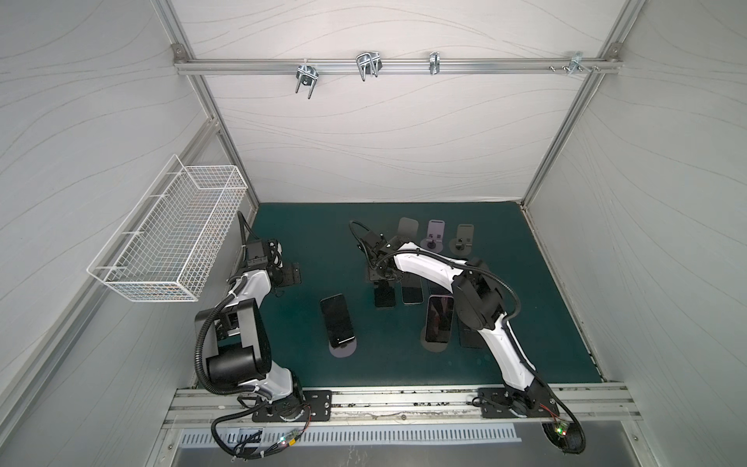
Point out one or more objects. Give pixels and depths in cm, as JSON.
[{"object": "front left phone", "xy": [340, 327], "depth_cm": 79.8}, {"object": "front middle grey stand", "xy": [431, 346], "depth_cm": 85.5}, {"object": "front left grey stand", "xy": [349, 348], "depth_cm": 84.9}]
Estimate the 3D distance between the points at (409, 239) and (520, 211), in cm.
55.2
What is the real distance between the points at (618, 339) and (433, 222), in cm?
62.9
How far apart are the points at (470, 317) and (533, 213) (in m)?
0.881
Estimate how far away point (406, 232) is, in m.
1.016
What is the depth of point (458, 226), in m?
1.023
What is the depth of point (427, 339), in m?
0.807
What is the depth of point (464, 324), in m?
0.617
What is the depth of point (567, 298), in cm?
101.6
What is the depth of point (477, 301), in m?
0.572
